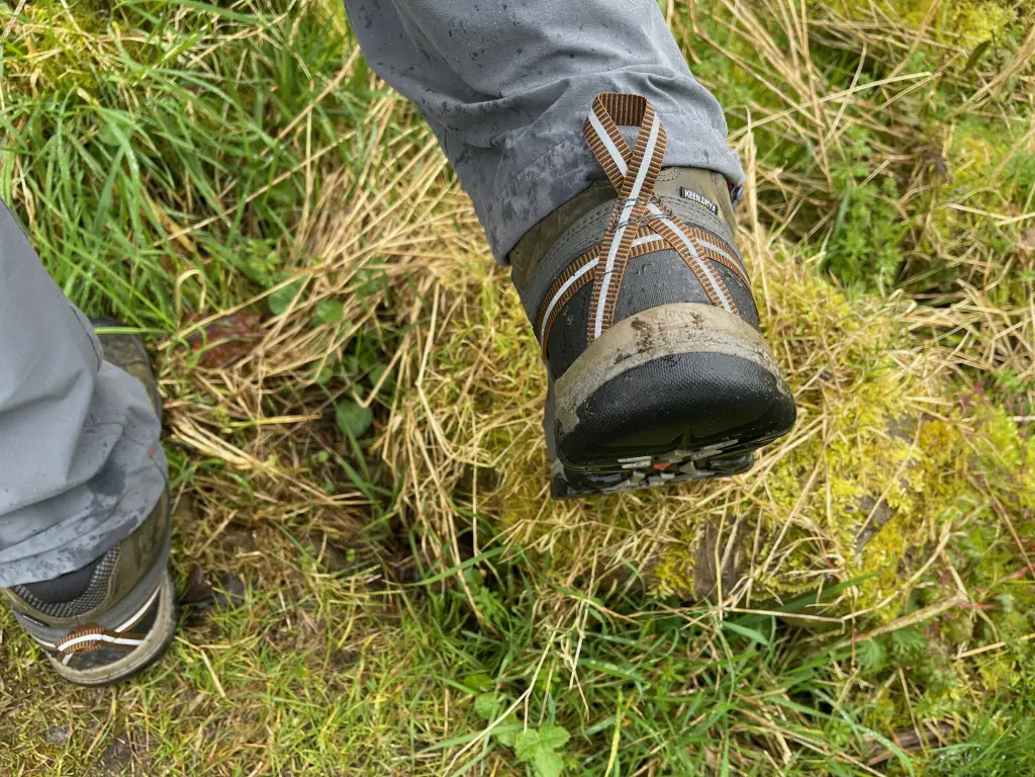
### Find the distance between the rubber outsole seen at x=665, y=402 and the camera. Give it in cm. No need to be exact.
34

